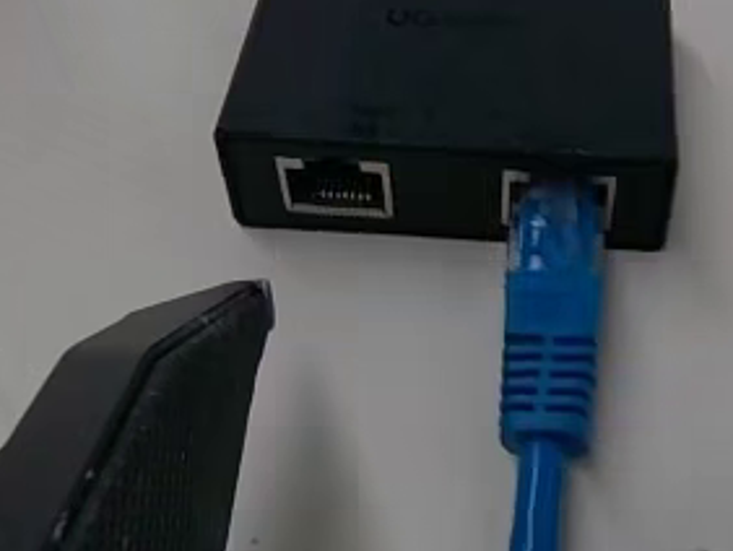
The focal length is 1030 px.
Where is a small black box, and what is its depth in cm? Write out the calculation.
Position in the image: (435, 61)
Endpoints: (238, 65), (672, 90)
Span in pixels = √((672 - 238)² + (90 - 65)²) = 435 px
Actual span ≈ 5.4 cm
Distance from the camera = focal length · actual span / span in pixels = 1030 · 5.4 / 435 = 12.8 cm
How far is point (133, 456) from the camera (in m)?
0.07
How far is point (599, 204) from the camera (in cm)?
12.6
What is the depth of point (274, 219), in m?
0.13
